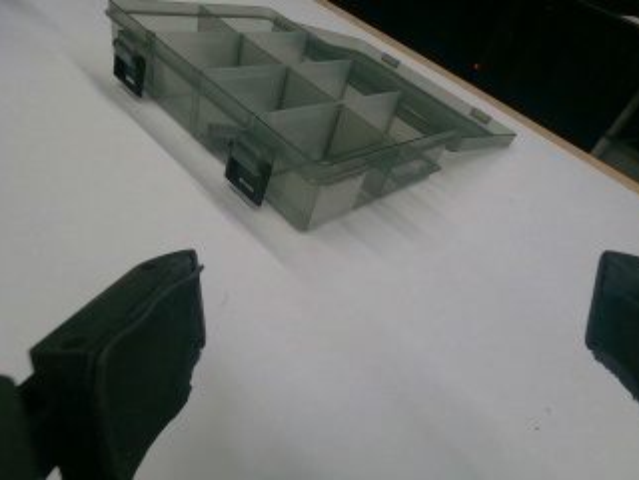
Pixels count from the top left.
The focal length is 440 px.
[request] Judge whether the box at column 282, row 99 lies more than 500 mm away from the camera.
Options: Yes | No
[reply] No
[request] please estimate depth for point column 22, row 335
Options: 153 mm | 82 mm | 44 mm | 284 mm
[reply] 153 mm
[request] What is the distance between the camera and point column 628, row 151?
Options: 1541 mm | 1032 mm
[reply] 1541 mm
